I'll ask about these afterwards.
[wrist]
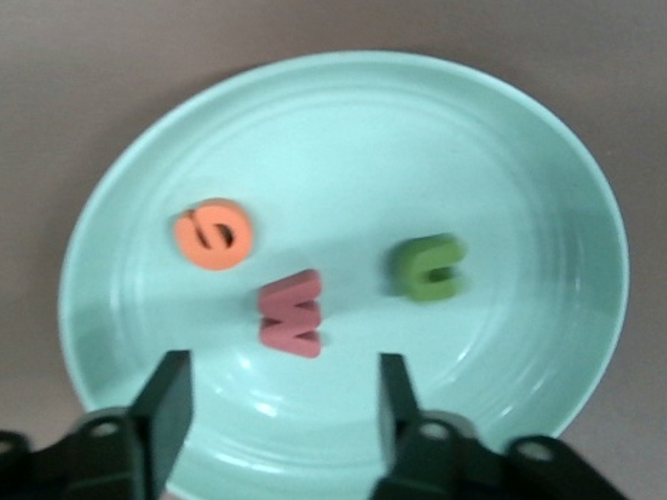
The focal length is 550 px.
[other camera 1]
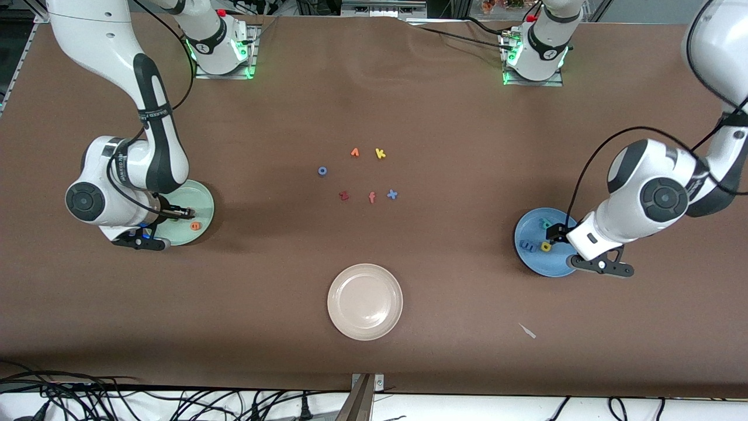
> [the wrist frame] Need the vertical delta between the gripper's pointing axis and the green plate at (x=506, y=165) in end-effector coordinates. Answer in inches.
2.4 in up
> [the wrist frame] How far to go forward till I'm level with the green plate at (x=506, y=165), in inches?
1.4 in
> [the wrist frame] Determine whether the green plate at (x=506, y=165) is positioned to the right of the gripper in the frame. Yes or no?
yes
